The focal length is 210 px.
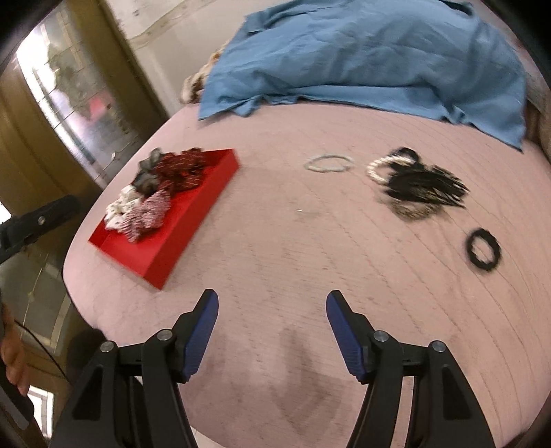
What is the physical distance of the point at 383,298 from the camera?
16.7 centimetres

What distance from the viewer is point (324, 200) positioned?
0.25 meters

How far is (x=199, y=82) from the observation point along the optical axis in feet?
1.88

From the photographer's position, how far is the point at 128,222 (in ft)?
0.90

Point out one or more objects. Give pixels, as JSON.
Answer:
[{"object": "black ring", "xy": [482, 247]}]

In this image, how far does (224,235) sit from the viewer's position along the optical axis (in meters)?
0.26

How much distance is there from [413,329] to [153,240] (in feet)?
1.12

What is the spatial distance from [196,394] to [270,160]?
1.105 feet

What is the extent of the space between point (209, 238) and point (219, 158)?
0.509 feet

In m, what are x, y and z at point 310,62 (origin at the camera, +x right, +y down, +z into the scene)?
(0.095, -0.428, 0.379)

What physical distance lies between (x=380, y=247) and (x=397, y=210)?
5.8cm

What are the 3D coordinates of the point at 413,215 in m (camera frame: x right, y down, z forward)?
(0.164, -0.026, 0.205)

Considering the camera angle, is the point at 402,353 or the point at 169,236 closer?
the point at 402,353

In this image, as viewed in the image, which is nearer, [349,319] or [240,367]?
[349,319]

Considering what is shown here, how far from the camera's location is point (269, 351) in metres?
0.17

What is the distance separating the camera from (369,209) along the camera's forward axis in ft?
0.75

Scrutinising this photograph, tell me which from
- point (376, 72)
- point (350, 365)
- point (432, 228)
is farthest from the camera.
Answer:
point (376, 72)

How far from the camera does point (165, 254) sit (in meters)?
0.23
